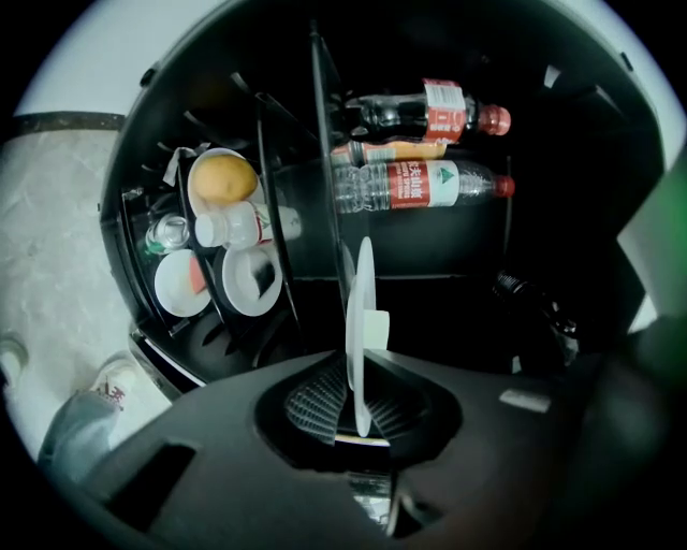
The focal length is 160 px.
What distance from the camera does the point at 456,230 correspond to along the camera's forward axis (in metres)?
0.276

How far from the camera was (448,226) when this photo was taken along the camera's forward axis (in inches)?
10.84

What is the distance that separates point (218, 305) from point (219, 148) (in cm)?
23.4

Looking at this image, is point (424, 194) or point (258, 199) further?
point (258, 199)

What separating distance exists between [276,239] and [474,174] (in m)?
0.251

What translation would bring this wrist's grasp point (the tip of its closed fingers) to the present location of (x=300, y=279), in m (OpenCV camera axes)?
(-0.113, -0.039, 0.252)

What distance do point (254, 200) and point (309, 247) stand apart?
13.8 centimetres

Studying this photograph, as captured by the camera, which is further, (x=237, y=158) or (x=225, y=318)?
(x=225, y=318)

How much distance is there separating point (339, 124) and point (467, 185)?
17.0cm

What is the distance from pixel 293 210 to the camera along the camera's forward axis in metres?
0.277

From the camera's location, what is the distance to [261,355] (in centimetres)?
21.9

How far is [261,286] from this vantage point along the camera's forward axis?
0.916 ft

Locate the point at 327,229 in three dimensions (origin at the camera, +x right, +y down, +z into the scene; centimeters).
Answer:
(-3.4, -8.3, 29.6)

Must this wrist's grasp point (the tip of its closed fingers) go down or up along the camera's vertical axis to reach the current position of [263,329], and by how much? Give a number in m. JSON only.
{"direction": "down", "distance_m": 0.048}

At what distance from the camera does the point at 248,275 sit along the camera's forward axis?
0.829 feet

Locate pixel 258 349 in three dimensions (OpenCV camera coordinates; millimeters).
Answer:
(-140, 121, 226)

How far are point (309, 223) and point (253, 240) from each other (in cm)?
12.2

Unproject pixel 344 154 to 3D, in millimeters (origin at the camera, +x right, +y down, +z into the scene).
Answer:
(-3, -156, 184)

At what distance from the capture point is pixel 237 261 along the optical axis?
232 mm

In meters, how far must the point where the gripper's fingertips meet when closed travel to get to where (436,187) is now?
0.196

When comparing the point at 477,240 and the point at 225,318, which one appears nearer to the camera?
the point at 225,318

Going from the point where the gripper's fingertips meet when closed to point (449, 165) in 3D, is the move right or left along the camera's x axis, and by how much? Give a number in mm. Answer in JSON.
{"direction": "right", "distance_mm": 120}

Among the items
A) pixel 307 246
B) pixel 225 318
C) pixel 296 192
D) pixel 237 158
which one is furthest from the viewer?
pixel 307 246

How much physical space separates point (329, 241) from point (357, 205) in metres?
0.115

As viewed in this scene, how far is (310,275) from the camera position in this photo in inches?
13.91

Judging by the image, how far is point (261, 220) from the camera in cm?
19.8

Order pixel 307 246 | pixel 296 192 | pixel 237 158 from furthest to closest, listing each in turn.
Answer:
pixel 307 246
pixel 296 192
pixel 237 158
